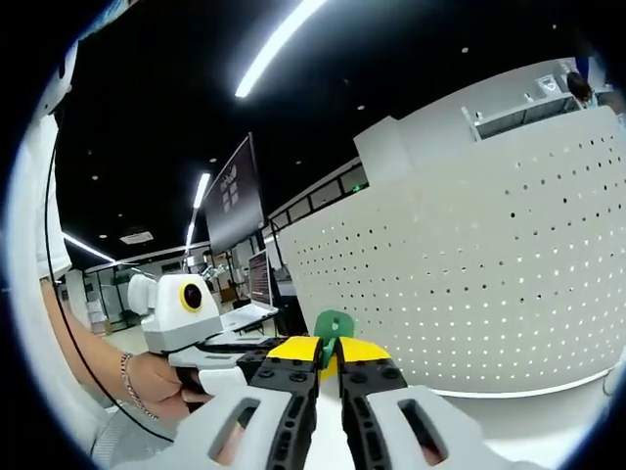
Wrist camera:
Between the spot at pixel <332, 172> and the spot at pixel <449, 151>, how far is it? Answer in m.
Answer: 2.46 meters
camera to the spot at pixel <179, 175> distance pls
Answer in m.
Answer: 2.66 meters
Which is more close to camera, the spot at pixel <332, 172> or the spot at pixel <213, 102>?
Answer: the spot at pixel <213, 102>
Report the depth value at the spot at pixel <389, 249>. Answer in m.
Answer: 0.29 meters
